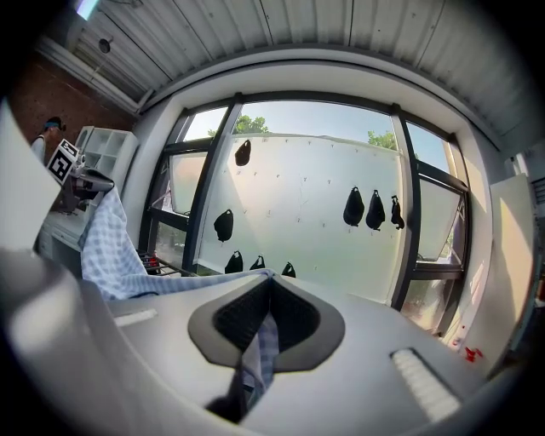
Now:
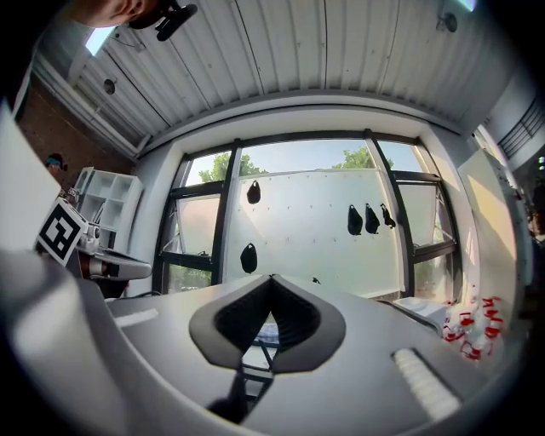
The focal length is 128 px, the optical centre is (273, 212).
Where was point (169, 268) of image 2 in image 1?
[157, 225]
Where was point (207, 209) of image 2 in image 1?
[197, 169]
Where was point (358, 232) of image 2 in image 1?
[356, 223]
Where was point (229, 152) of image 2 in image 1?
[228, 107]
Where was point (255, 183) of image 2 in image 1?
[246, 143]
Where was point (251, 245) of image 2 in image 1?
[229, 212]
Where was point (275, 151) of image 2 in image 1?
[279, 109]
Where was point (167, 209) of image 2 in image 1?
[159, 164]
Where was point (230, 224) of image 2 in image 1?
[213, 186]
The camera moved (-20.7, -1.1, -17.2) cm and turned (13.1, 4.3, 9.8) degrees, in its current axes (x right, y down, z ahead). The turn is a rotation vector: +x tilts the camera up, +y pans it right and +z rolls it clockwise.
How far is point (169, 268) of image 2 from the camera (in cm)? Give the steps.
In image 1: (157, 225)
Lens distortion: too large to triangulate
Depth by eye ≈ 127.1 cm
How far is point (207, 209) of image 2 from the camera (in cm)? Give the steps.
In image 1: (197, 169)
Lens distortion: too large to triangulate
Depth by eye ≈ 142.1 cm
